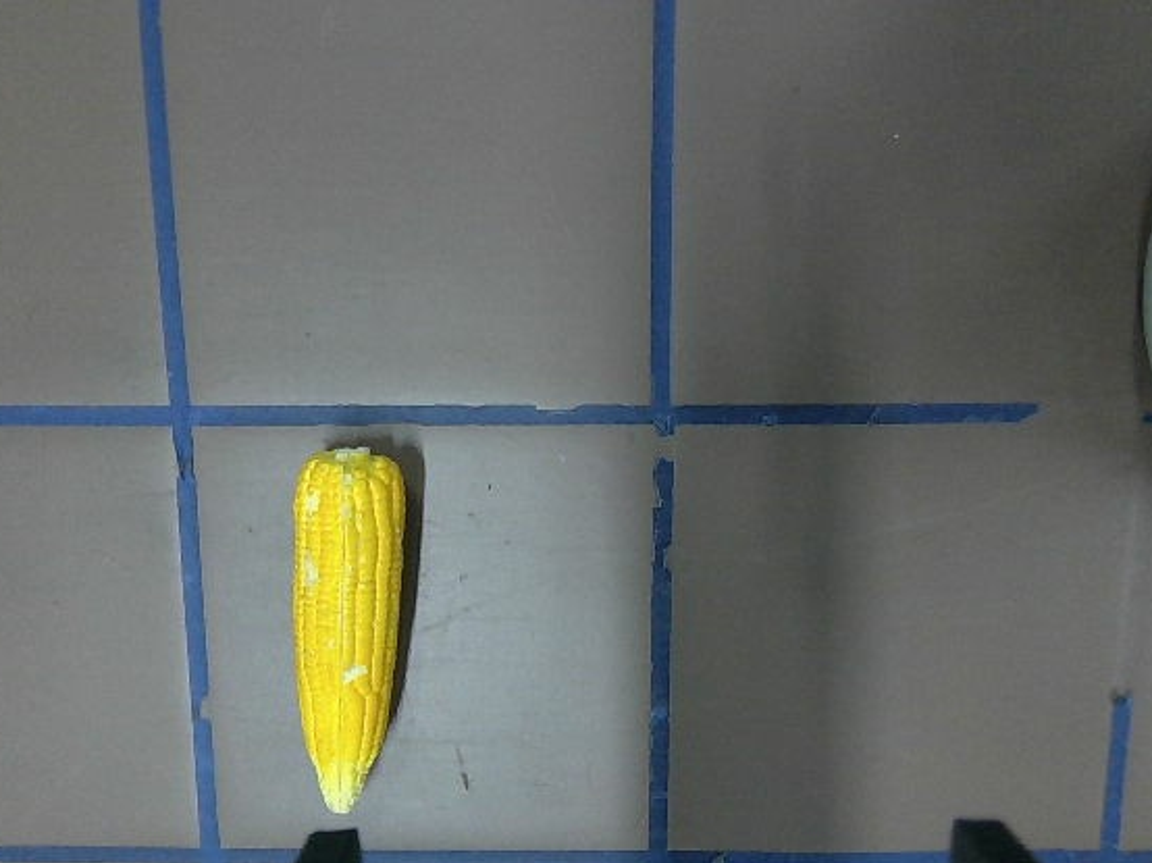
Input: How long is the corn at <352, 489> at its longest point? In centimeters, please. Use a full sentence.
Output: Along its longest axis, the corn at <352, 489> measures 18.1 centimetres.
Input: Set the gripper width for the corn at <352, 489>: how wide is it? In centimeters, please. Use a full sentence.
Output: The corn at <352, 489> is approximately 4.7 centimetres in width.
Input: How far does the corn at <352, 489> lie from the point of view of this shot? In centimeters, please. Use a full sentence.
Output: The camera sees the corn at <352, 489> at a depth of 43.7 centimetres.
